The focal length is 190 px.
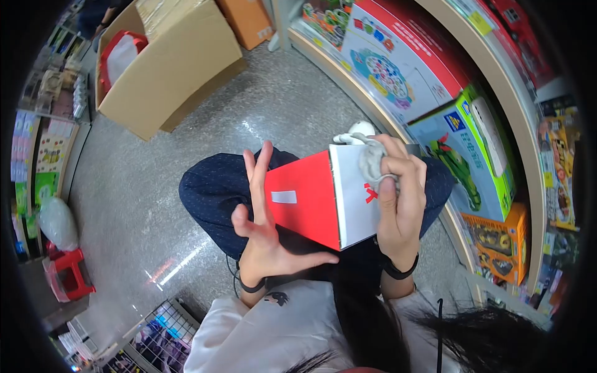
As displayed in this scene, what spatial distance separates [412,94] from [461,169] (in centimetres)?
21.4

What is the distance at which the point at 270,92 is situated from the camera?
0.584m

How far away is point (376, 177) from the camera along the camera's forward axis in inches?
6.54

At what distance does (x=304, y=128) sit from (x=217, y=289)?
685mm

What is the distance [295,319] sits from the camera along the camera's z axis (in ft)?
0.777

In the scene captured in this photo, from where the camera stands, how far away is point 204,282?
24.50 inches

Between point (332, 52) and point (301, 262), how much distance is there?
20.34 inches

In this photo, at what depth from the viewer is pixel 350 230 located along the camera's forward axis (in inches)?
6.96

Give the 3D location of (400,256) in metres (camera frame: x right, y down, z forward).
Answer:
(0.123, 0.086, 0.191)

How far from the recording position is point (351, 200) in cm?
17.8

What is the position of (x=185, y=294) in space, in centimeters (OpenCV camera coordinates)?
(-48.6, 48.0, 62.1)

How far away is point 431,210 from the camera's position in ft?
1.160

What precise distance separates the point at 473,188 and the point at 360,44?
0.435 meters

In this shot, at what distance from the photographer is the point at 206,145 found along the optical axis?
0.597 m

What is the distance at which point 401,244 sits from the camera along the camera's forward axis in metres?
0.172

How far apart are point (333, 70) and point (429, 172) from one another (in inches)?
15.96

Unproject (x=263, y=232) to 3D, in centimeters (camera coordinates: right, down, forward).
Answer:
(-3.3, 4.8, 18.2)

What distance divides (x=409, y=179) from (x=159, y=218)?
816 millimetres
